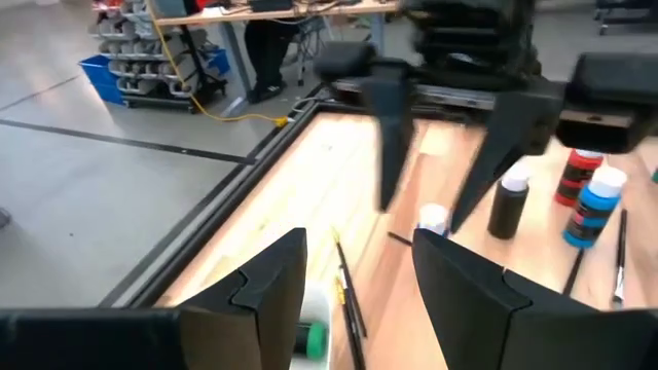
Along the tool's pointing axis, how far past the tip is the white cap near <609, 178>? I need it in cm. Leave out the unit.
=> 22.9
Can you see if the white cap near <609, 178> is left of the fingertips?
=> Nope.
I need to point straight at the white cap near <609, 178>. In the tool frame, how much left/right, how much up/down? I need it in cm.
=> right 27.6; down 5.2
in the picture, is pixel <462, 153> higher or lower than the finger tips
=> Higher.
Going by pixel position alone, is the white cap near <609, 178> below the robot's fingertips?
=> Nope.
